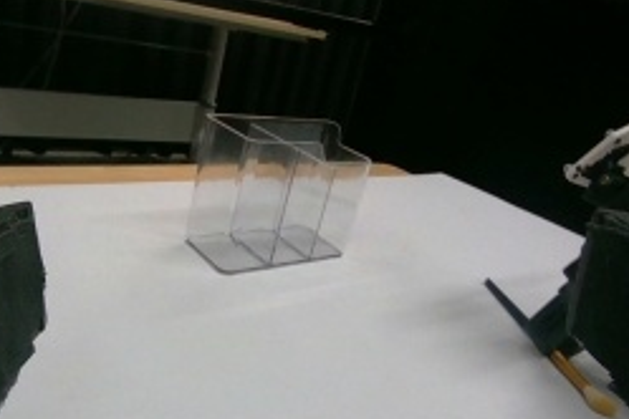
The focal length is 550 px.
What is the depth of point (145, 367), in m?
0.284
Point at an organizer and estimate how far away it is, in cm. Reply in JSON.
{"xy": [279, 175], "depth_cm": 38.5}
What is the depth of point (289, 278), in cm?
40.8
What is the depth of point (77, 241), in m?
0.394
